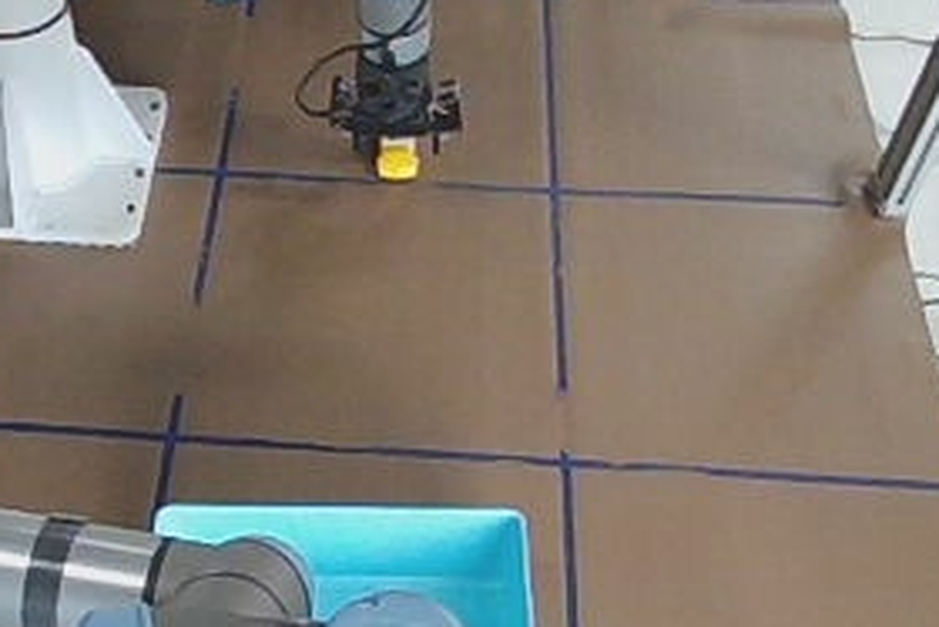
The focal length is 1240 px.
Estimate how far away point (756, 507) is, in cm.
120.9
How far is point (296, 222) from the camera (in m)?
1.433
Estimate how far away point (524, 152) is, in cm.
150.4
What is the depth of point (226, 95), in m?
1.568
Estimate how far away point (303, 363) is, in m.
1.312
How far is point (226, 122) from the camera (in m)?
1.538
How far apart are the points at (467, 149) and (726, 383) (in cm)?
44.4
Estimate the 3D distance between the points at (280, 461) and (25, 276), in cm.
38.9
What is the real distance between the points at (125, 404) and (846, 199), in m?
0.874
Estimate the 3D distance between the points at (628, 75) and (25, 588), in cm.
120.2
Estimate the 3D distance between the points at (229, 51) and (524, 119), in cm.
39.8
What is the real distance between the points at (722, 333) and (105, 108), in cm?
73.5
